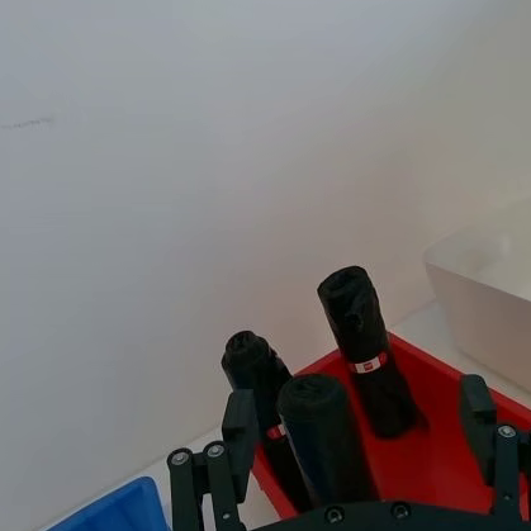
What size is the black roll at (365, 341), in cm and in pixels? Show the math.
Real size ≈ 15.6 cm
Edges: (338, 271), (401, 432)
Apparent size = √((401 - 338)² + (432 - 271)²) = 173 px
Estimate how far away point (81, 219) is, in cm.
44.5
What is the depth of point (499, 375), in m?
0.482
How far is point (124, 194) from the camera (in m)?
0.459
